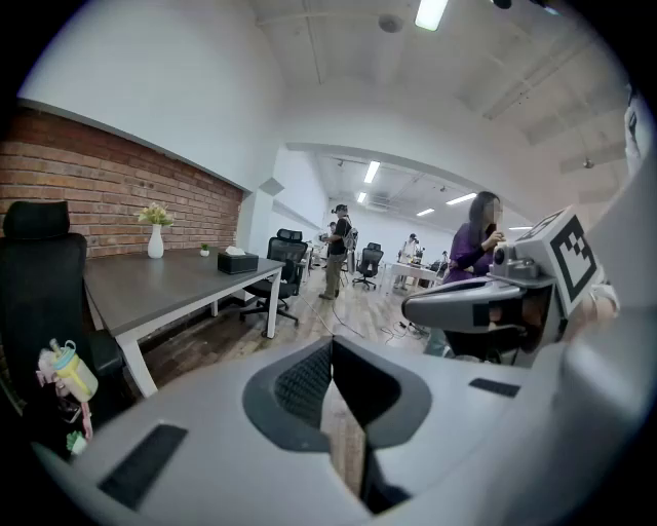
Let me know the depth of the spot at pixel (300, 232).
207.3 cm

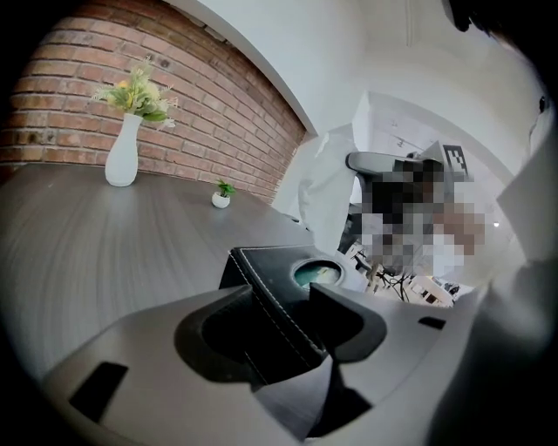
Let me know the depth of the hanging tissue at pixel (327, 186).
17.4 cm

